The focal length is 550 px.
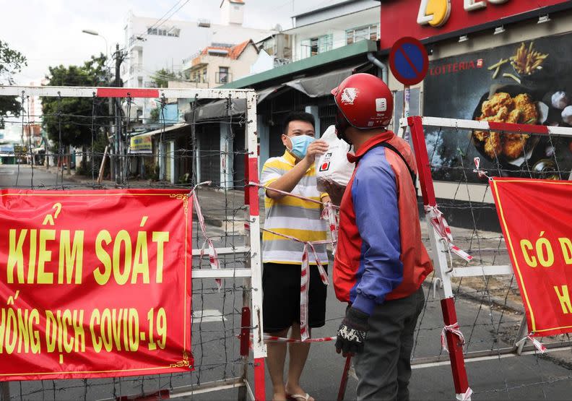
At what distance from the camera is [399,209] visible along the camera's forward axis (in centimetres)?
240

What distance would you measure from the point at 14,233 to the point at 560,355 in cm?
453

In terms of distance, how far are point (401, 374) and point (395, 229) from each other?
81cm

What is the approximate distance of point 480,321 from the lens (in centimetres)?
610

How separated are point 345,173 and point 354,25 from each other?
28.0 metres

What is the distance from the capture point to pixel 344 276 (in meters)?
2.54

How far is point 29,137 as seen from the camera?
3.24 metres

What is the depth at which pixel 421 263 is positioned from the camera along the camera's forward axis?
257 centimetres

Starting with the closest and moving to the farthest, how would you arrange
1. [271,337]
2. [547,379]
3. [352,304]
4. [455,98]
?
[352,304], [271,337], [547,379], [455,98]

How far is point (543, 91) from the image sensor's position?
10484mm

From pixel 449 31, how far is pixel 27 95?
11.1m

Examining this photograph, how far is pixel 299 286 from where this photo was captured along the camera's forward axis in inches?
141

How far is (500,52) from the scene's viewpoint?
1131 cm

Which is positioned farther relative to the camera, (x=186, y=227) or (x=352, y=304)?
(x=186, y=227)

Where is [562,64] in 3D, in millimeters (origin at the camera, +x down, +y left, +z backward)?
(-2514, -5128, -10125)

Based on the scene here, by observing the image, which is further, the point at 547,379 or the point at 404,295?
the point at 547,379

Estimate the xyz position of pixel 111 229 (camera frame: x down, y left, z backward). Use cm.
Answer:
(15, 93, -291)

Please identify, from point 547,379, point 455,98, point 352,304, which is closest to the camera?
point 352,304

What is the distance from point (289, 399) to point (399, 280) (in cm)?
175

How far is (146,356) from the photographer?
287 cm

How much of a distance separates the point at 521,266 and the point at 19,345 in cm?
284

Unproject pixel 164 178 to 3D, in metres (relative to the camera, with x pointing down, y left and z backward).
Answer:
(-0.15, 0.83, -3.75)

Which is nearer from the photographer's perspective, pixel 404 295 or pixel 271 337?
pixel 404 295
